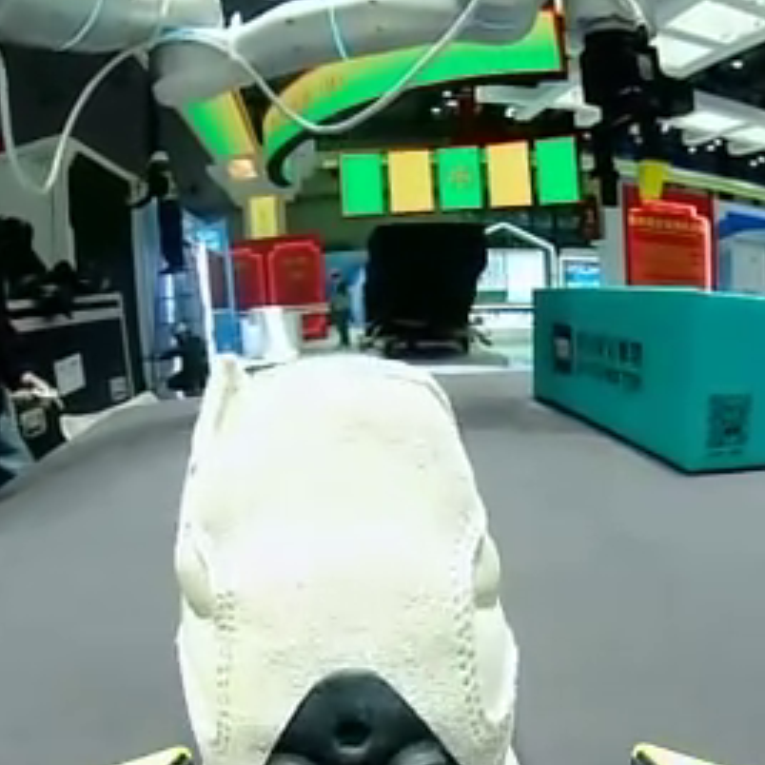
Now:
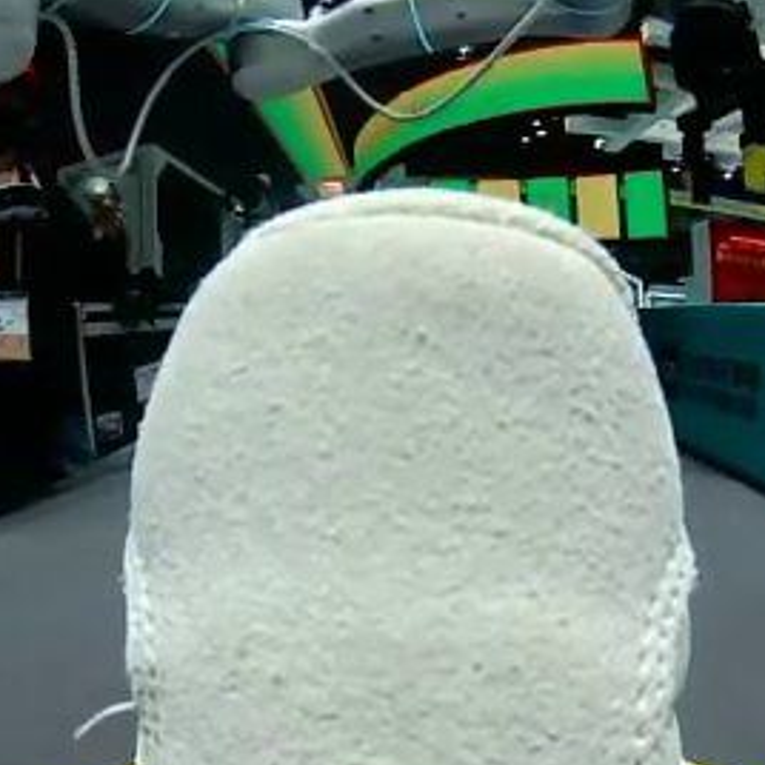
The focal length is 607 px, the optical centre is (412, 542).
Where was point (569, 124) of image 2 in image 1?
[480, 94]
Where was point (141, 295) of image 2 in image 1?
[58, 289]
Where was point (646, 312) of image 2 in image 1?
[542, 295]
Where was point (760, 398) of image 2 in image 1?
[643, 372]
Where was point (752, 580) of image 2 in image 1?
[625, 537]
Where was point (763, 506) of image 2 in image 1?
[646, 470]
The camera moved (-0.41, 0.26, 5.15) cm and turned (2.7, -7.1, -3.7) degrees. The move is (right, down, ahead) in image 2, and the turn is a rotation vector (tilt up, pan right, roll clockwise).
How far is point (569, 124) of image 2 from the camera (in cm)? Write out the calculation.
In image 1: (480, 94)
Lens distortion: too large to triangulate
Estimated depth ≈ 572.4 cm
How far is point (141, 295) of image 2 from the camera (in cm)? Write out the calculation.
In image 1: (58, 289)
Lens distortion: too large to triangulate
Estimated depth ≈ 204.5 cm
